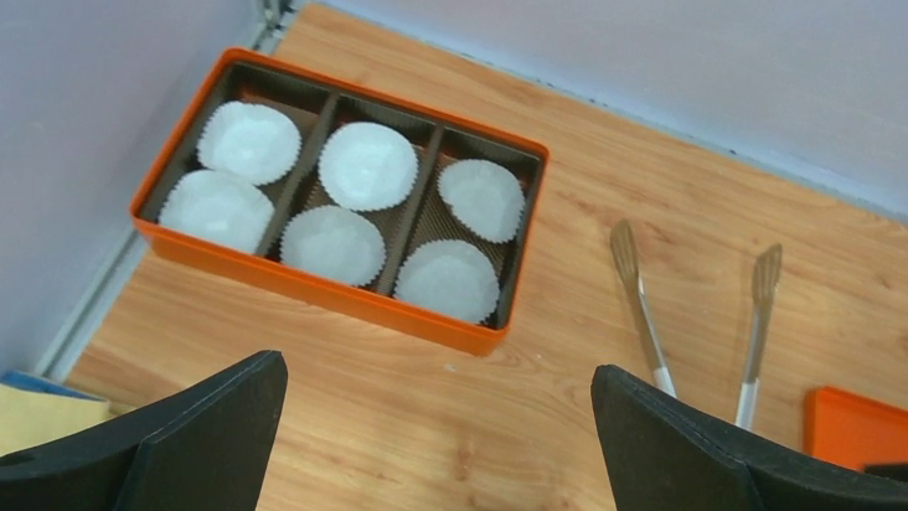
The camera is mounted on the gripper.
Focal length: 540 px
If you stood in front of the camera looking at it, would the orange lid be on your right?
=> No
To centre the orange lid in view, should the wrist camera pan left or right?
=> Right
